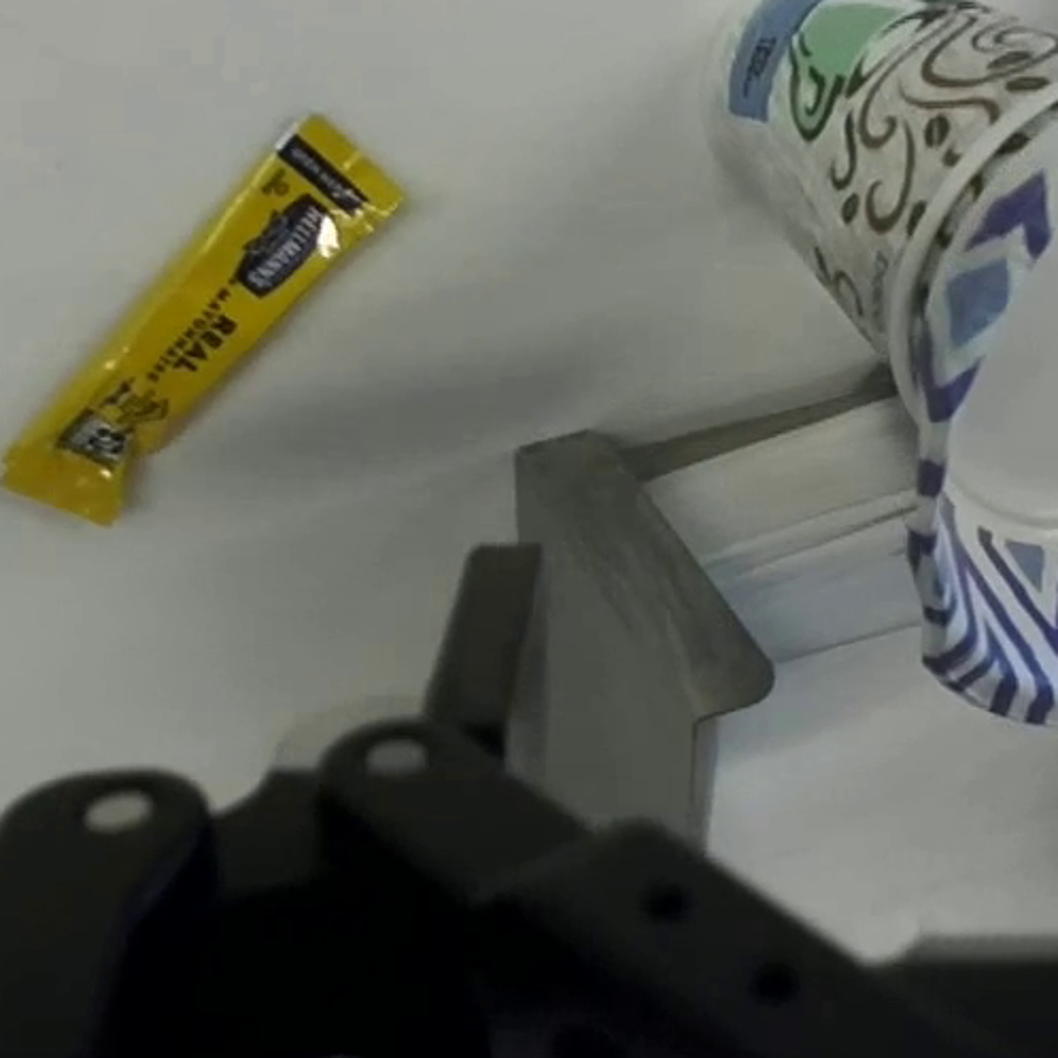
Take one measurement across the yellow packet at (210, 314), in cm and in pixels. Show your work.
Real span ~ 11.0 cm
Edges: (40, 500), (360, 151)
Apparent span = sqrt((360 - 40)**2 + (500 - 151)**2) = 473 px
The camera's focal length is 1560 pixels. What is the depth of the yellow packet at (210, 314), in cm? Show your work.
Depth = focal length * real span / apparent span = 1560 * 11.0 / 473 = 36.3 cm
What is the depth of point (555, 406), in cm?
41.1
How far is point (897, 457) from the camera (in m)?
0.44
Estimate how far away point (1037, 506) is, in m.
0.32
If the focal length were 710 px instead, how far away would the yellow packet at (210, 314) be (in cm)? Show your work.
Depth = focal length * real span / apparent span = 710 * 11.0 / 473 = 16.5 cm
